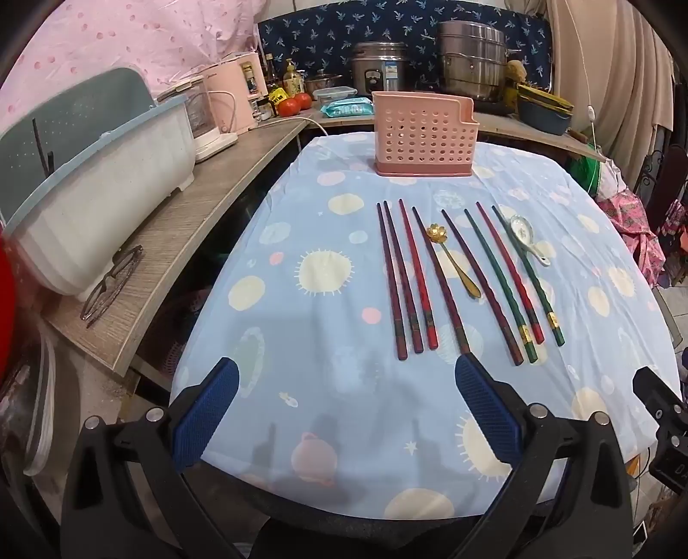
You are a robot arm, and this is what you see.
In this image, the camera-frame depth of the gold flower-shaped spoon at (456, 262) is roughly 28.6cm.
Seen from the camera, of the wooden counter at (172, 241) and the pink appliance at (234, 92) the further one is the pink appliance.
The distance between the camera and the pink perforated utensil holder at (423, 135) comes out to 37.8cm.
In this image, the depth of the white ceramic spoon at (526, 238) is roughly 30.1cm.
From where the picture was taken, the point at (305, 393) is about 20.1cm away.
